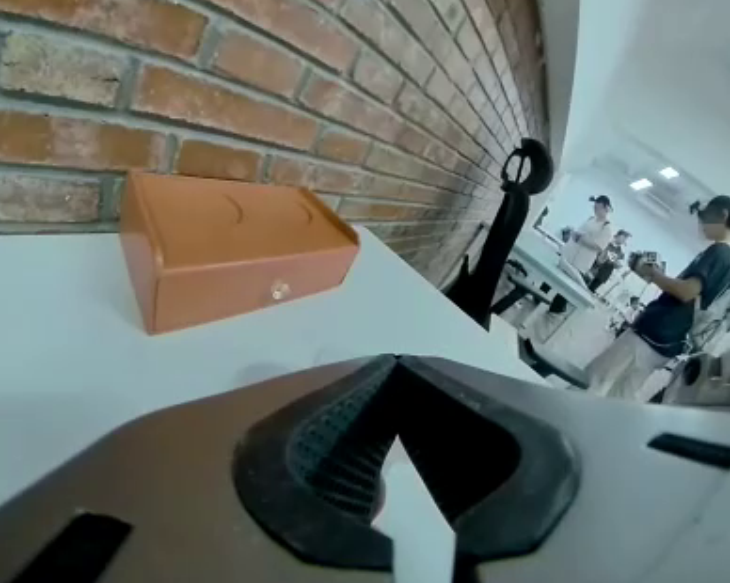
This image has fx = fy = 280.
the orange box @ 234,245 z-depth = 9.7 inches.
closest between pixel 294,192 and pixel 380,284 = Pixel 294,192.
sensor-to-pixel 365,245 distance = 21.5 inches.
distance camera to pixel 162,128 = 8.6 inches.
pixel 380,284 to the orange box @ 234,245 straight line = 10.2 inches.
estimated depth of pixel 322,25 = 9.1 inches.
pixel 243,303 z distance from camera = 10.8 inches.
